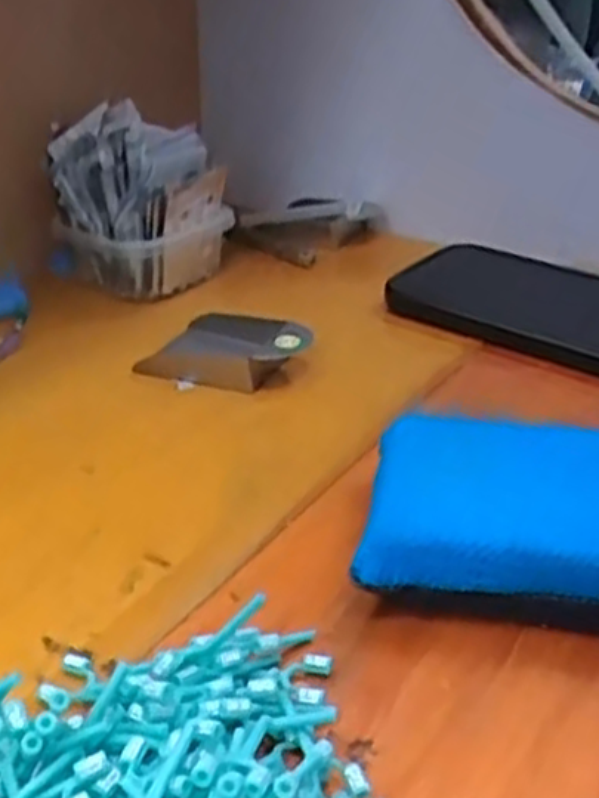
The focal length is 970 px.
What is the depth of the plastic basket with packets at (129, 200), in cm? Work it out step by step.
Opposite edges: (130, 99), (130, 299)
Actual size ≈ 10.5 cm
Apparent size = 299 − 99 = 200 px
Depth = focal length × actual size / apparent size = 970 × 10.5 / 200 = 50.9 cm
